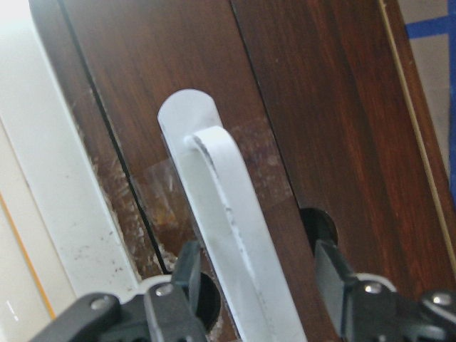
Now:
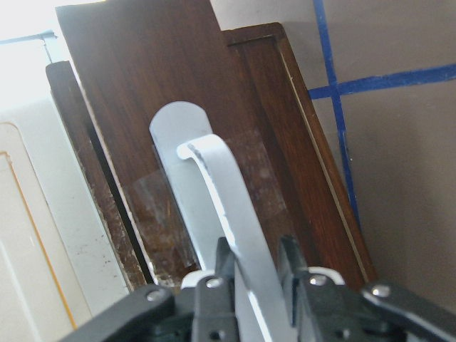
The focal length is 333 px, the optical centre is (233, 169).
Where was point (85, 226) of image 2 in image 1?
[86, 218]
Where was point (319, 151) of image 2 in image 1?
[415, 115]
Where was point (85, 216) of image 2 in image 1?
[86, 205]
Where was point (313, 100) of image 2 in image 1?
[413, 40]
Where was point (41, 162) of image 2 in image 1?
[17, 122]
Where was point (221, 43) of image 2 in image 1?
moved
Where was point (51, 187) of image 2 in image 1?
[34, 160]
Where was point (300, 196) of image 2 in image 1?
[386, 178]
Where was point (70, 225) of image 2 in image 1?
[64, 217]
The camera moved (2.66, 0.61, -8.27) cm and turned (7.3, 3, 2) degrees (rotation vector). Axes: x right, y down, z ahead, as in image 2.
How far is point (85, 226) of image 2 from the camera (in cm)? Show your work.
In image 1: (86, 218)
Lens distortion: small
Without the rotation = (86, 218) rotated by (-7.3, -3, -2) degrees = (63, 270)
Shift in y = 270 − 226 = 44 px
Pixels from centre = 270 − 169 = 101 px
Depth = (focal length × move down − pixels from centre × move ahead) / shift = (333 × 0.61 − 101 × (-8.27)) / 44 = (203.13 − (-835.27)) / 44 = 1038.4 / 44 = 23.6 cm
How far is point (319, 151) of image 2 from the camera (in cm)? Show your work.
In image 1: (415, 115)
Lens distortion: small
Without the rotation = (415, 115) rotated by (-7.3, -3, -2) degrees = (390, 153)
Shift in x = 390 − 319 = 71 px
Pixels from centre = 390 − 233 = 157 px
Depth = (focal length × move right − pixels from centre × move ahead) / shift = (333 × 2.66 − 157 × (-8.27)) / 71 = (885.78 − (-1298.39)) / 71 = 2184.17 / 71 = 30.8 cm
